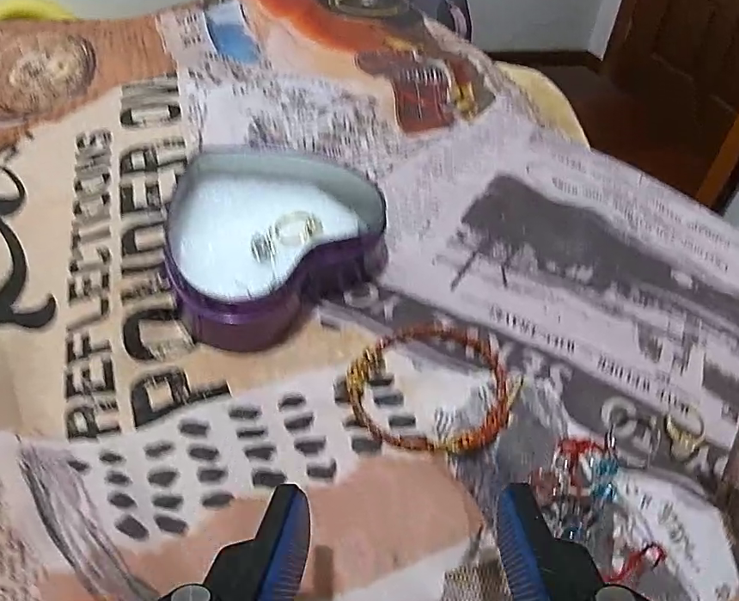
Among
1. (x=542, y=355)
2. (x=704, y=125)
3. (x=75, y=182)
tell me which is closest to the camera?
(x=542, y=355)

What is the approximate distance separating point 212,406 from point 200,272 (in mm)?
54

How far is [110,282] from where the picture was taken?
0.764 feet

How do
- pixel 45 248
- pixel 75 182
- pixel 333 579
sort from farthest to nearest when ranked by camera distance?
pixel 75 182
pixel 45 248
pixel 333 579

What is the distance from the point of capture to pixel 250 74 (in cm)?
50.9

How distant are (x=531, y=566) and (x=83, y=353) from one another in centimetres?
19.7

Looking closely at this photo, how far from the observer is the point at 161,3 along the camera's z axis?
3.761 ft

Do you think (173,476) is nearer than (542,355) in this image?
Yes

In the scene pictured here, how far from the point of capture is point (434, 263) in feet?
0.837

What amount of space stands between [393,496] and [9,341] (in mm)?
182

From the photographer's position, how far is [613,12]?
5.826ft

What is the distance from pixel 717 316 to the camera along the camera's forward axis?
22.3cm

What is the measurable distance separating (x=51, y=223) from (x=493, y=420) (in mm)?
249

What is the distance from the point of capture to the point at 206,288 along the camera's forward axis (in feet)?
0.666

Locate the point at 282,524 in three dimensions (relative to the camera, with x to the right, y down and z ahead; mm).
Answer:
(-18, 45, 100)

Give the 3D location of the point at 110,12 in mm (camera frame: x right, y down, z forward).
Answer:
(-663, -751, 1087)

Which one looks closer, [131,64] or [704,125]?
[131,64]

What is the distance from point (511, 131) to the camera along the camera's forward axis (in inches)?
14.11

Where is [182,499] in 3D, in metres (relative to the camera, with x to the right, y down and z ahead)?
(-0.064, 0.065, 0.161)

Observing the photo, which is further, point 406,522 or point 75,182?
point 75,182

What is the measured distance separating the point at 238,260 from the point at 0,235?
15.0cm

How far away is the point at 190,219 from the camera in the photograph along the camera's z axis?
231 mm

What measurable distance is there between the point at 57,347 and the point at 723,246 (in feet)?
1.207
